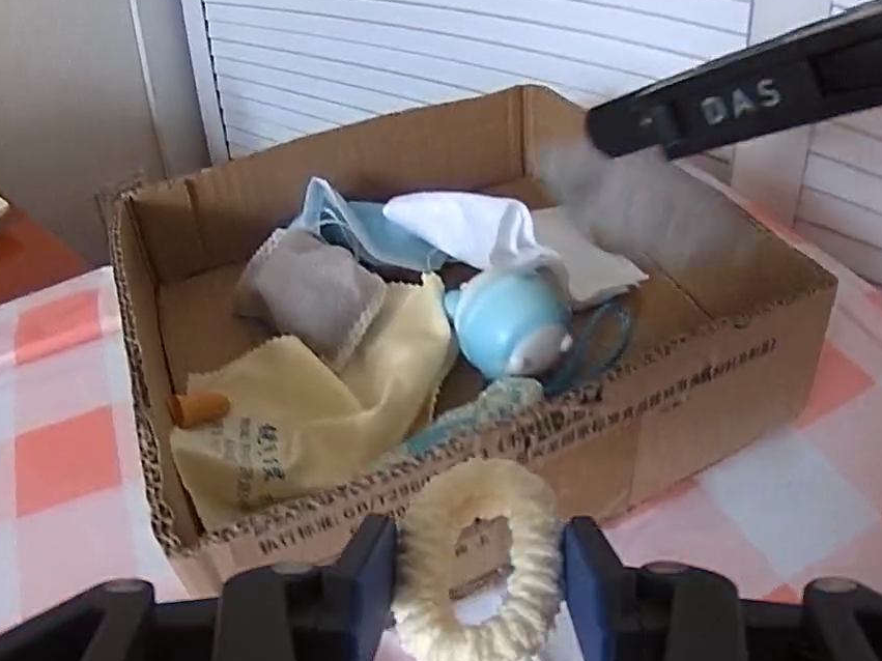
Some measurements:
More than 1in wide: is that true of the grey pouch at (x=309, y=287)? yes
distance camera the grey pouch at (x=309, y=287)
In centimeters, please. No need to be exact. Looks like 33cm.
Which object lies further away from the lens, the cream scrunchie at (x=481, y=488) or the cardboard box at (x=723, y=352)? The farther one is the cardboard box.
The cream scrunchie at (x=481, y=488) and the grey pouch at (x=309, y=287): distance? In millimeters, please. Close to 202mm.
